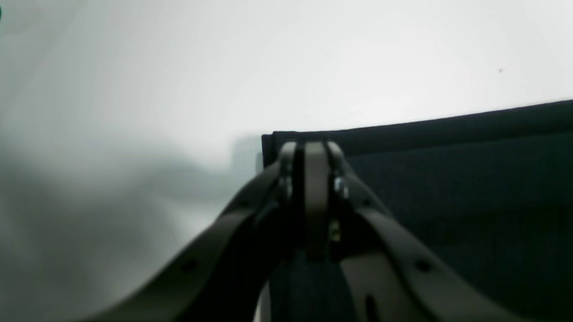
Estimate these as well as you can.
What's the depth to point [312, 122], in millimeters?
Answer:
231 mm.
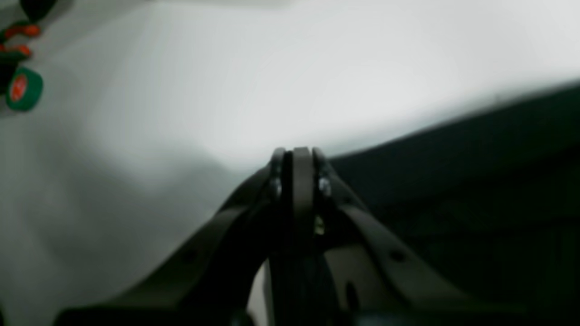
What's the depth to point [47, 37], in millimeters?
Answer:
326 mm.
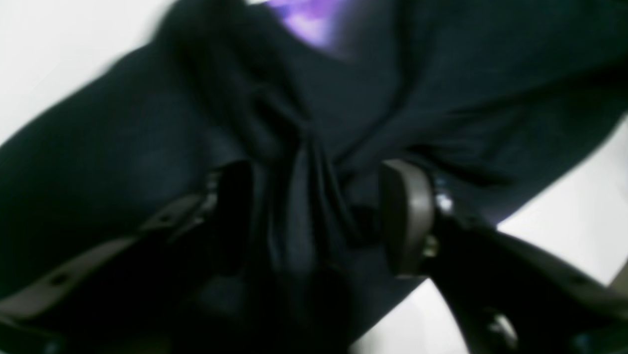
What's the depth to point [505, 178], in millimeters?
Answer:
143 mm.
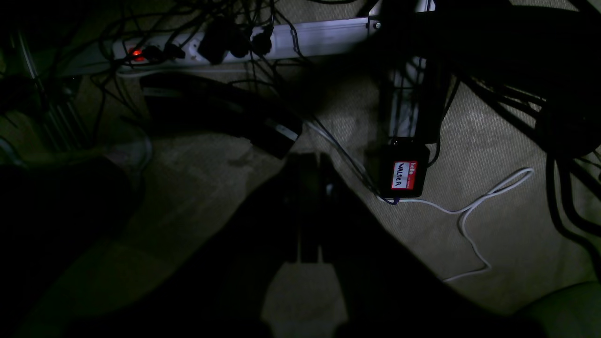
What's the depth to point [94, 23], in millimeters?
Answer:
473 mm.
